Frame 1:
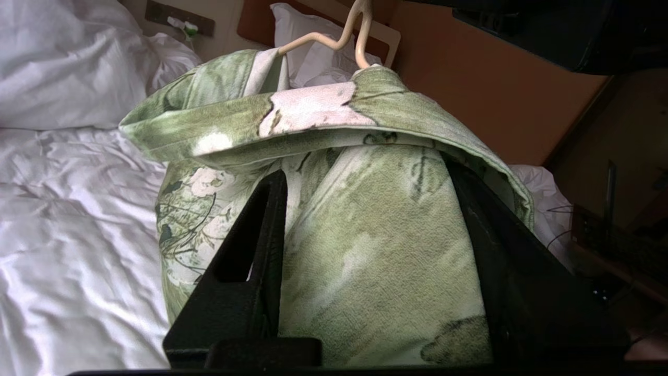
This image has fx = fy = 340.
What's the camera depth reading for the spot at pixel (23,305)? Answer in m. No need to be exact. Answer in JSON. {"result_m": 0.40}
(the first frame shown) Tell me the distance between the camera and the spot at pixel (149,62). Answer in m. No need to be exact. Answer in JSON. {"result_m": 0.88}
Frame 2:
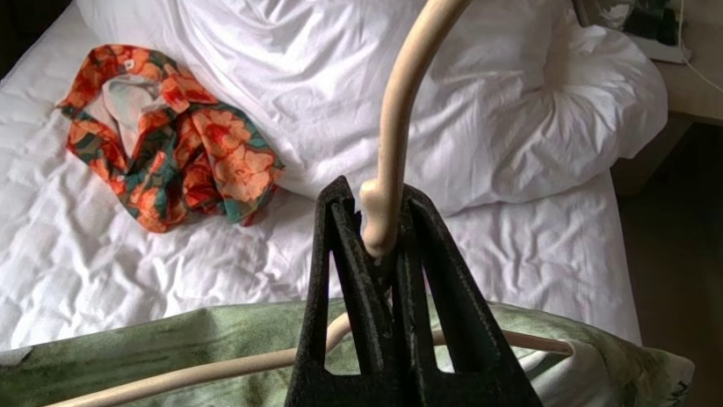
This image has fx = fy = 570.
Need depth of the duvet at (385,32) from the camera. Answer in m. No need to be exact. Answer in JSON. {"result_m": 0.84}
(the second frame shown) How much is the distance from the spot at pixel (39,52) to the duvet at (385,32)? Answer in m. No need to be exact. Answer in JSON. {"result_m": 0.73}
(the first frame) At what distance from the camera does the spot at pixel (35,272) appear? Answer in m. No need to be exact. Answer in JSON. {"result_m": 0.43}
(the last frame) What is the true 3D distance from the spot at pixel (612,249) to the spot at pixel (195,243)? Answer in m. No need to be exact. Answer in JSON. {"result_m": 0.70}
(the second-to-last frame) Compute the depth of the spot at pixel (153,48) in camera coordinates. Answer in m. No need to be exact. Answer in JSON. {"result_m": 1.05}
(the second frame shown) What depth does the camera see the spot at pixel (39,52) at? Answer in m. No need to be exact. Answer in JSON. {"result_m": 1.11}
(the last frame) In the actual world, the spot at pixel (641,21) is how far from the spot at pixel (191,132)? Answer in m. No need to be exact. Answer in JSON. {"result_m": 1.24}
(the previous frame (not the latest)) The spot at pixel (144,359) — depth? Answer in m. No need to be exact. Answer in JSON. {"result_m": 0.40}
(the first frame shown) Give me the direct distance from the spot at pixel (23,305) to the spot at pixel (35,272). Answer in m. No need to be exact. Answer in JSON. {"result_m": 0.05}
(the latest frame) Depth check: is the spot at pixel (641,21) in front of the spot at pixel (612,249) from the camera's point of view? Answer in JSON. {"result": false}
